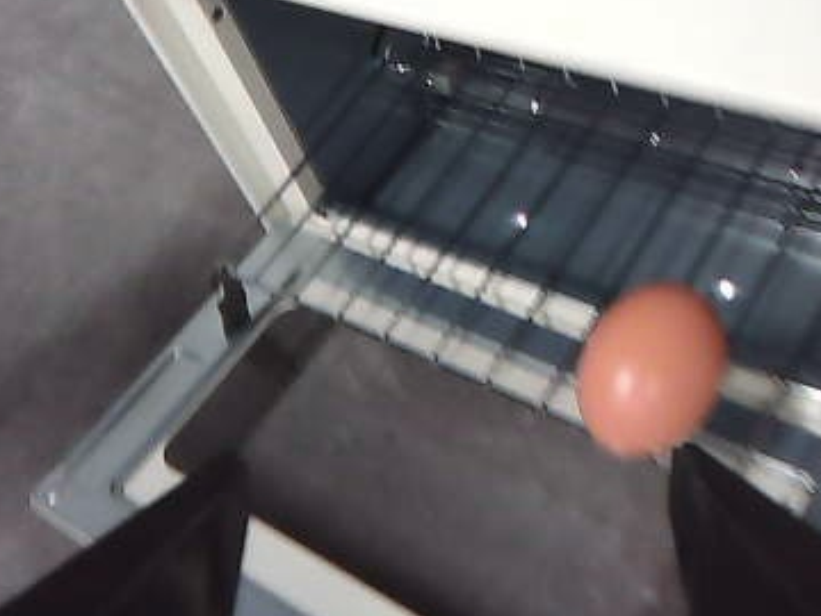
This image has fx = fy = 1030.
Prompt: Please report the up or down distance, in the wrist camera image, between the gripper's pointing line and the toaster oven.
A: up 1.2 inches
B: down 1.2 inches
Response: A

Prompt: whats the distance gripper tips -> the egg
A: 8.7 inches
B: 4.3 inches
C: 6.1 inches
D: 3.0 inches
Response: A

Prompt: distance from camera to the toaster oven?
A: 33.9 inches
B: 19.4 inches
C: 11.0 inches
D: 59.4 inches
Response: C

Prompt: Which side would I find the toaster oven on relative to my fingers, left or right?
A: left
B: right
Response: B

